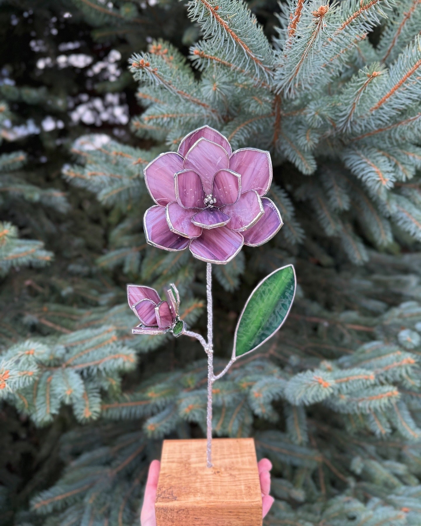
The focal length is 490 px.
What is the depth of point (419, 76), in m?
0.440
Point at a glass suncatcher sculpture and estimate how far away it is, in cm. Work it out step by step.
Pixel: (214, 234)
Edges: (206, 126), (211, 465)
Span in pixels = sqrt((211 - 206)^2 + (465 - 126)^2) = 339 px
Real span ≈ 29.3 cm
Depth = focal length * real span / span in pixels = 490 * 29.3 / 339 = 42.4 cm
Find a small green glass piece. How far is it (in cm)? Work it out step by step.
Pixel: (265, 310)
Edges: (236, 356), (292, 266)
Span in pixels = sqrt((292 - 236)^2 + (356 - 266)^2) = 106 px
Real span ≈ 10.3 cm
Depth = focal length * real span / span in pixels = 490 * 10.3 / 106 = 47.6 cm
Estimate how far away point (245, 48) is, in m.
0.430
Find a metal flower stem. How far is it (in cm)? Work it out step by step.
Pixel: (209, 364)
Edges: (209, 263), (209, 466)
Span in pixels = 466 - 263 = 203 px
Real span ≈ 19.7 cm
Depth = focal length * real span / span in pixels = 490 * 19.7 / 203 = 47.6 cm
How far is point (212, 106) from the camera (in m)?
0.508
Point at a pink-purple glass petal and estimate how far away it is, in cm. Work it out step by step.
Pixel: (206, 161)
Edges: (202, 138), (210, 192)
Span in pixels = sqrt((210 - 202)^2 + (192 - 138)^2) = 55 px
Real span ≈ 4.7 cm
Depth = focal length * real span / span in pixels = 490 * 4.7 / 55 = 41.9 cm
